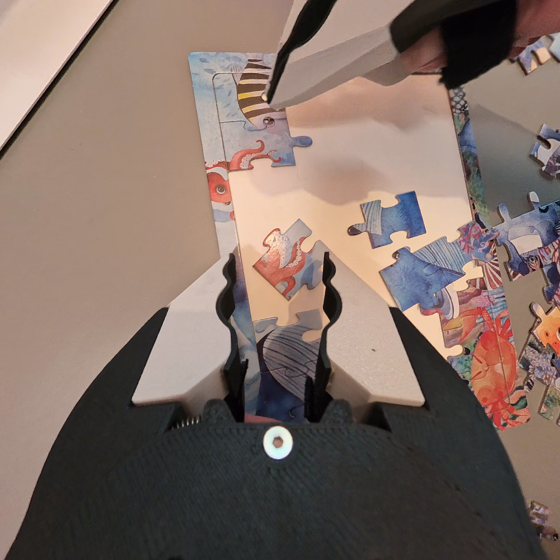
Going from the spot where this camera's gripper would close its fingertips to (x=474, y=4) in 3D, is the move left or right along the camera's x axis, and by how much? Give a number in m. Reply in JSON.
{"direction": "right", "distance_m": 0.059}

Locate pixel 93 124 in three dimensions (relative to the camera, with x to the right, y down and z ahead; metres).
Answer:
(-0.116, -0.096, 0.146)

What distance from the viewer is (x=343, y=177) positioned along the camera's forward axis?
0.173 m

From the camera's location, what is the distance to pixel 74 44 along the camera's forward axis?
0.470ft

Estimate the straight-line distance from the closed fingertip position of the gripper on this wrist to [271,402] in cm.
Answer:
9.6

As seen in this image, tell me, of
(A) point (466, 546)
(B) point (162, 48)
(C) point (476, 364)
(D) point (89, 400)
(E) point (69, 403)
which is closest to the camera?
(A) point (466, 546)

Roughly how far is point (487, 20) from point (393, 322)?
0.365 ft

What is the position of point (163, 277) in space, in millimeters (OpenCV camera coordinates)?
(-73, -2, 148)

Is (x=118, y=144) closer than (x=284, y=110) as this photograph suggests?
Yes

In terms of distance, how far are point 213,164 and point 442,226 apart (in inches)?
7.00

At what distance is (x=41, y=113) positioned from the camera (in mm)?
141

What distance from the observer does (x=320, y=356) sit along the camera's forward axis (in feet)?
0.245

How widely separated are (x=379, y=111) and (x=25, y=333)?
0.909 ft

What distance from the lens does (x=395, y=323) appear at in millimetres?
84

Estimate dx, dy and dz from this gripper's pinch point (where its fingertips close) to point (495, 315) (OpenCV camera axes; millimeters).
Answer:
(172, 43, 36)

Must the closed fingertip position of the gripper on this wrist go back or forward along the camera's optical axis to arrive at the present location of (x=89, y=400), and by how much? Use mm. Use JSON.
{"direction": "back", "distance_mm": 91}

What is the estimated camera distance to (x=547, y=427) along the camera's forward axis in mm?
189

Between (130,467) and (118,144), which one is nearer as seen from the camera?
(130,467)

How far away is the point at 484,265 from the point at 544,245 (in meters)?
0.064

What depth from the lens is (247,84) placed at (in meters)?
0.164

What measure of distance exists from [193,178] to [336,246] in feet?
0.352

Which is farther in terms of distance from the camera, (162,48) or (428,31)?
(162,48)

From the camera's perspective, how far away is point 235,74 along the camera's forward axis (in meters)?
0.163

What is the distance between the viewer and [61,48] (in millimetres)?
142

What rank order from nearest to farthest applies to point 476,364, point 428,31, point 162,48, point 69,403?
point 428,31 → point 69,403 → point 162,48 → point 476,364

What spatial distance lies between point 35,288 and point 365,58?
20.2cm

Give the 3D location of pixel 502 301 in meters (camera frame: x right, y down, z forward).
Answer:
(0.180, 0.017, 0.189)
